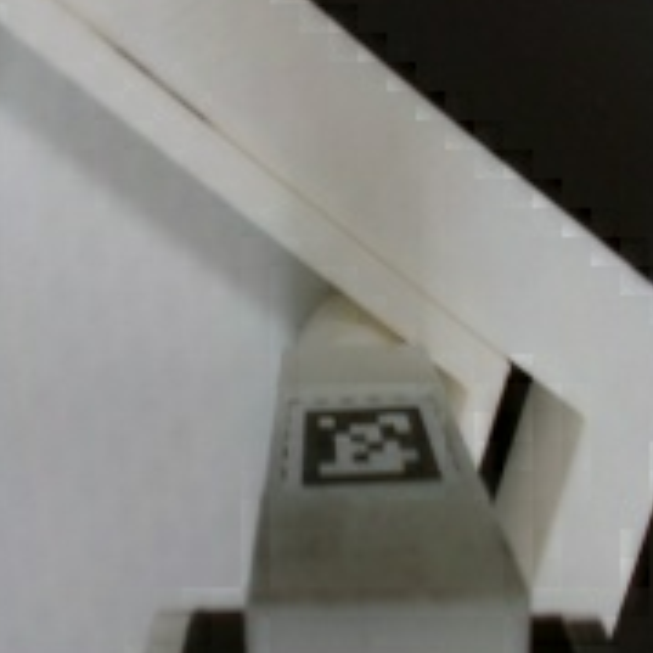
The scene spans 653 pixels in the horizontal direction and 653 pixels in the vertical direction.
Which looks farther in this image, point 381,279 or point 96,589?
point 96,589

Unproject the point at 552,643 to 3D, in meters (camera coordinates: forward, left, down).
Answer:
(0.079, -0.031, 0.025)

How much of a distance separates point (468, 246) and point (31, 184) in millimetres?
107

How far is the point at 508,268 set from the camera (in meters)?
0.118

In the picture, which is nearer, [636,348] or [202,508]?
[636,348]

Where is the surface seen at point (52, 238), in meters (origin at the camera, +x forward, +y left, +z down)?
(0.147, 0.069, -0.012)

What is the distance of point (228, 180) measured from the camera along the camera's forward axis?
117 mm

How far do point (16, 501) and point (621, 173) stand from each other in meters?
0.165

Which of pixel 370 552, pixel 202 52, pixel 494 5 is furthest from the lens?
pixel 494 5

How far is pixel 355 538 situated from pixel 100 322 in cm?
10.4

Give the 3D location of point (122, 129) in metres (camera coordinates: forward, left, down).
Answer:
(0.143, 0.050, -0.027)

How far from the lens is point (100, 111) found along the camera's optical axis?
143 millimetres

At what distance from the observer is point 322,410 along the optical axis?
9.0 centimetres

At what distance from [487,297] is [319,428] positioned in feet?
0.162

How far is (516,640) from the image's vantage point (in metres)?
0.059

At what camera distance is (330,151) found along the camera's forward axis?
0.378 feet

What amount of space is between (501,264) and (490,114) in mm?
34

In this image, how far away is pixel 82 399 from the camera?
0.499ft

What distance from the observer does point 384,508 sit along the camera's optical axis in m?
0.070

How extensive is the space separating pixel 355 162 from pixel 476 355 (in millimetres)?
34

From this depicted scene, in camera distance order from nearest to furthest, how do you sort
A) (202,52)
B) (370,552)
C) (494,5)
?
(370,552)
(202,52)
(494,5)

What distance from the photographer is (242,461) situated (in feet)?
0.503

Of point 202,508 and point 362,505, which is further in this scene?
point 202,508
